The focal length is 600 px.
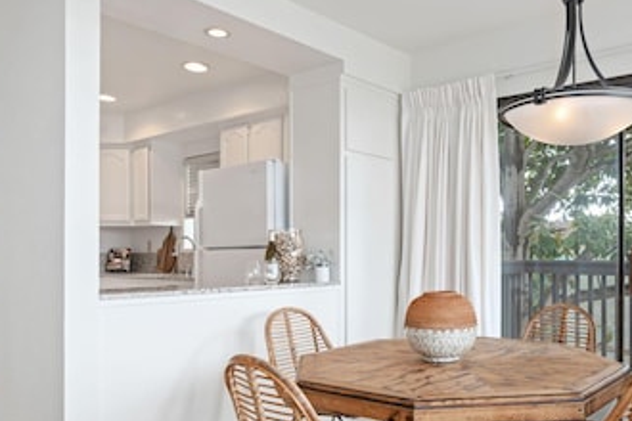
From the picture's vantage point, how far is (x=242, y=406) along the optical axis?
1.70 metres

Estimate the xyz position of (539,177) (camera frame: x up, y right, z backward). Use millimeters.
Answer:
(207, 1402, -3652)

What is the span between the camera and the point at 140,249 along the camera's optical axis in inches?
256

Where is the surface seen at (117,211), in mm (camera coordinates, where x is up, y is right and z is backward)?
(-28, -1876, -5951)

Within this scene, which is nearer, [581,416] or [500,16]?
[581,416]

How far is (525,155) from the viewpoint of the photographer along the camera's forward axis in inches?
147

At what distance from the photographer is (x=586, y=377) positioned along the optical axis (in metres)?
1.84

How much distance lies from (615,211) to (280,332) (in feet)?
6.45

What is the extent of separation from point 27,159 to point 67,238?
0.46m

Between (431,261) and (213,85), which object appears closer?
(431,261)

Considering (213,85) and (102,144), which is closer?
(213,85)

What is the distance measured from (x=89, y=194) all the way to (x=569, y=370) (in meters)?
1.92

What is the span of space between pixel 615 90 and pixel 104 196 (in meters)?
5.07

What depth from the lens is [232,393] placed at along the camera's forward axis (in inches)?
67.2

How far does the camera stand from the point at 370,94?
12.8 ft

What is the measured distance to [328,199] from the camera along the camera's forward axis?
3.69 m

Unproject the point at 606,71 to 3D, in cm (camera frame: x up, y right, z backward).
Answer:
(77, 162, -326)

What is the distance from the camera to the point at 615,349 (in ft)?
10.4

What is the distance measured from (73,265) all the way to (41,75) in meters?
0.78

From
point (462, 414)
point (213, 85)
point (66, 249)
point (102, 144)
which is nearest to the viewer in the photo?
point (462, 414)

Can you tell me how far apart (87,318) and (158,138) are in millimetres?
3493

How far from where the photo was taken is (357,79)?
3.78 meters

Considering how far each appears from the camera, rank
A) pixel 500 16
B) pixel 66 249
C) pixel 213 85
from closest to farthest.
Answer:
pixel 66 249 < pixel 500 16 < pixel 213 85
